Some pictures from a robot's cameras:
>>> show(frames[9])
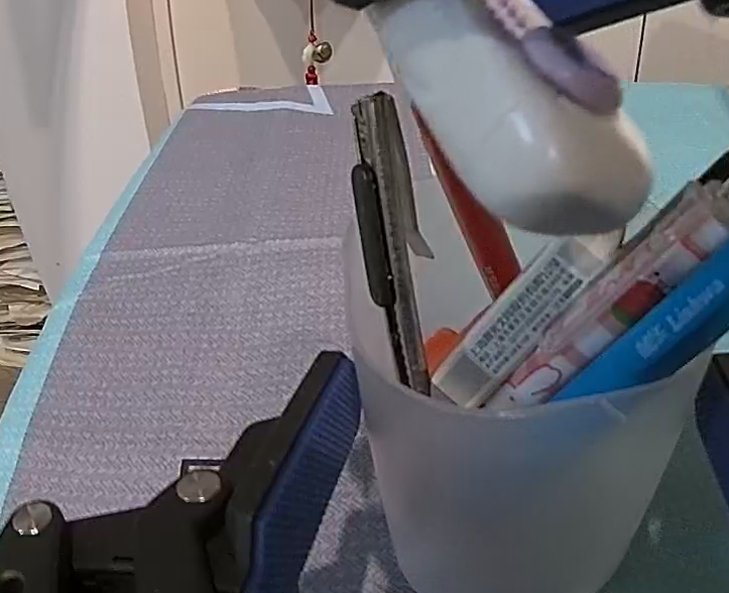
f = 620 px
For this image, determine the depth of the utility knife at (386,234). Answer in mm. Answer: ~107 mm.
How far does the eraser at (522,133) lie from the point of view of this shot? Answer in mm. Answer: ~64 mm.
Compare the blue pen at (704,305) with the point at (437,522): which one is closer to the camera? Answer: The blue pen at (704,305).
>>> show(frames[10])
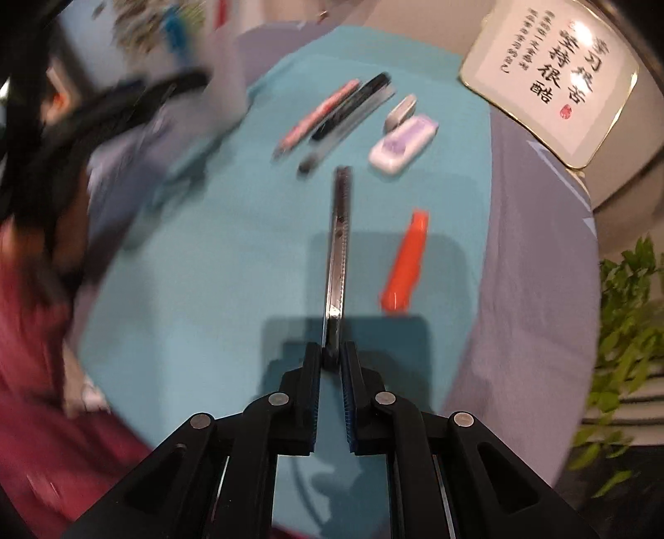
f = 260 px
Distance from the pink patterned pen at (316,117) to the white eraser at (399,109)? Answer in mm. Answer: ~68 mm.
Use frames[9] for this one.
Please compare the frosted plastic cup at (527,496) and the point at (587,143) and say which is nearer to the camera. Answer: The point at (587,143).
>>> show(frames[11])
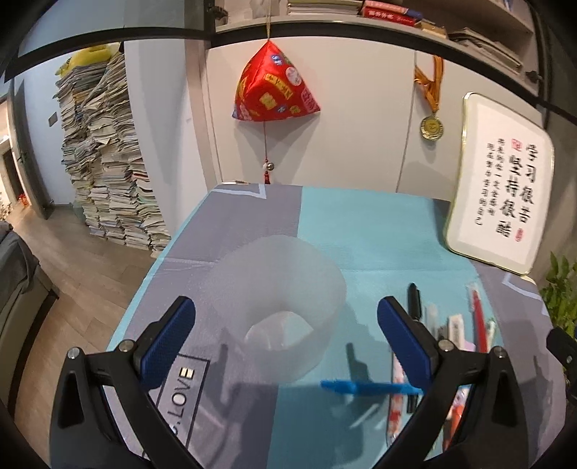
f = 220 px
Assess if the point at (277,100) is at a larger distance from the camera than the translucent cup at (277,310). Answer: Yes.
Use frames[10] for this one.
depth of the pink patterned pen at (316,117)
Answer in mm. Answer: ~172 mm.
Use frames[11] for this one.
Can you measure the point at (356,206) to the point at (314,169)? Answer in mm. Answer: ~274 mm.
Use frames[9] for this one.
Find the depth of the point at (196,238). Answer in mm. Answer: ~288 mm.
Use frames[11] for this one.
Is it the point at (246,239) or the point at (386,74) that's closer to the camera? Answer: The point at (246,239).
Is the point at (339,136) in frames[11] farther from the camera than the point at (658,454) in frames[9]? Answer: Yes.
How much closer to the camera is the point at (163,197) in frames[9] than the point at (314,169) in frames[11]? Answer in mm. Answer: 250 mm.
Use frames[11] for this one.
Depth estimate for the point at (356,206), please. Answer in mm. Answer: ~334 mm.
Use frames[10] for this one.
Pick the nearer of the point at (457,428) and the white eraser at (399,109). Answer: The point at (457,428).
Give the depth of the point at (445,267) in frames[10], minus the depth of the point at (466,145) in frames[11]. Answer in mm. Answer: -67 mm.
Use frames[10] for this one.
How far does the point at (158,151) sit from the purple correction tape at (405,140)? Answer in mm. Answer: ~215 mm.
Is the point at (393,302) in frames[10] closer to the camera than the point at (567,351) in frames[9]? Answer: No.
